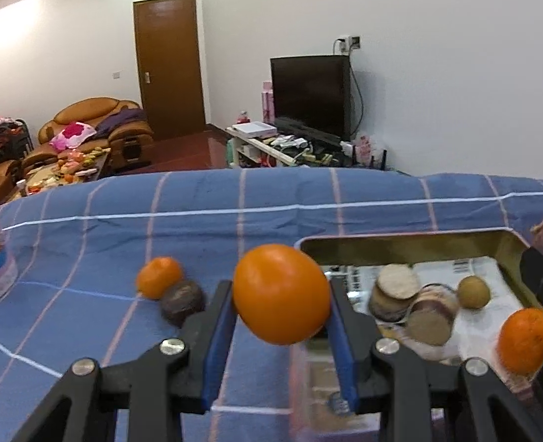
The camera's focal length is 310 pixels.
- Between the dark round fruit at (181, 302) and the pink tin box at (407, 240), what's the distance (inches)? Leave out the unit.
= 7.0
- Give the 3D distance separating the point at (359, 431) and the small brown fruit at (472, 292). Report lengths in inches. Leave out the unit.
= 5.9
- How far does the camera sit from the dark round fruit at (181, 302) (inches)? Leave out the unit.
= 8.1
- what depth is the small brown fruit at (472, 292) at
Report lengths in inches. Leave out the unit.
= 7.4
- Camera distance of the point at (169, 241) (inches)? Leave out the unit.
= 10.8
